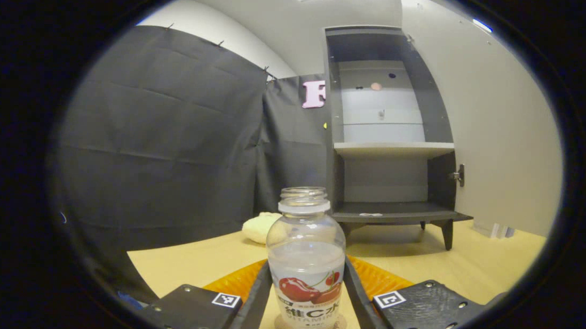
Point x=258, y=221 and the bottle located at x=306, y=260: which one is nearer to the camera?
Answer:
bottle located at x=306, y=260
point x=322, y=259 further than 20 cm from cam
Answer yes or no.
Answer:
no
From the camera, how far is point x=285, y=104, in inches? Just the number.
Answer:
51.3
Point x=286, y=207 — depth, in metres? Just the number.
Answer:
0.121
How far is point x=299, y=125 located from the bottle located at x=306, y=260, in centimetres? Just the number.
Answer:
117.6
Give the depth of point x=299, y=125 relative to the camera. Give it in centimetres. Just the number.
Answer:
120.4
